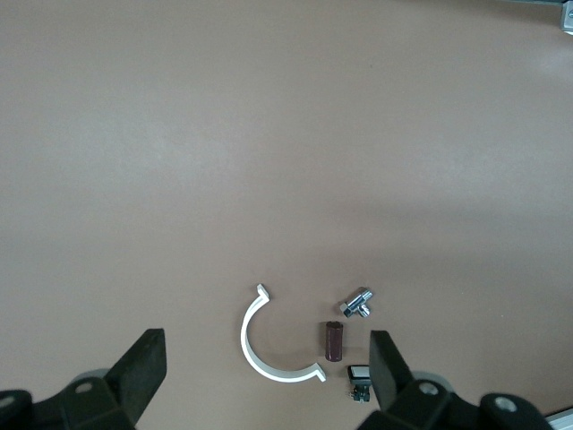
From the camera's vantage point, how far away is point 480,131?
57.5 centimetres

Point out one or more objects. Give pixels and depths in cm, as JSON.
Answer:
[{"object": "white clamp", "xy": [253, 359], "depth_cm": 59.2}]

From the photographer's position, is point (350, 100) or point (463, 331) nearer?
point (350, 100)

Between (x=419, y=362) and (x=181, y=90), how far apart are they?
620 mm

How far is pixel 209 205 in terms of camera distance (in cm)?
57.8

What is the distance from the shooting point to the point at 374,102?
1.857 ft

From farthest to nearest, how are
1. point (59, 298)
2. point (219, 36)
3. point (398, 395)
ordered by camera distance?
point (59, 298) > point (219, 36) > point (398, 395)

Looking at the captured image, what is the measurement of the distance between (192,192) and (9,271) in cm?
34.1

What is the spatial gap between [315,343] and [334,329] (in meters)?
0.051

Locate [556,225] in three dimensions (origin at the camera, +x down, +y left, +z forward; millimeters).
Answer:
(11, -463, 596)

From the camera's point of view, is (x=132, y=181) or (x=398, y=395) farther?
(x=132, y=181)

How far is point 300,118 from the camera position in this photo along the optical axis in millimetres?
566

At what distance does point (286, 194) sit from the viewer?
579 mm

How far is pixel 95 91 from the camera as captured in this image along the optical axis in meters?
0.553

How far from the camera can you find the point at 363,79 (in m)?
0.561

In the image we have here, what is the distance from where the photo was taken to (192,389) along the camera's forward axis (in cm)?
61.4

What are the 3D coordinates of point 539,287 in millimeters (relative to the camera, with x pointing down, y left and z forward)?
(121, -442, 608)

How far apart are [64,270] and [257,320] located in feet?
1.114
